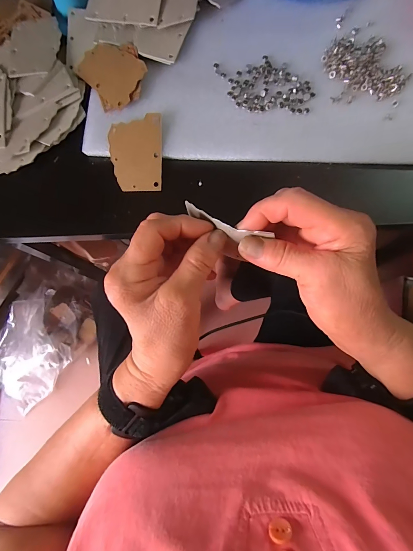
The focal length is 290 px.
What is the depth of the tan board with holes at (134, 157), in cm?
29.6
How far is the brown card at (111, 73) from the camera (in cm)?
30.8
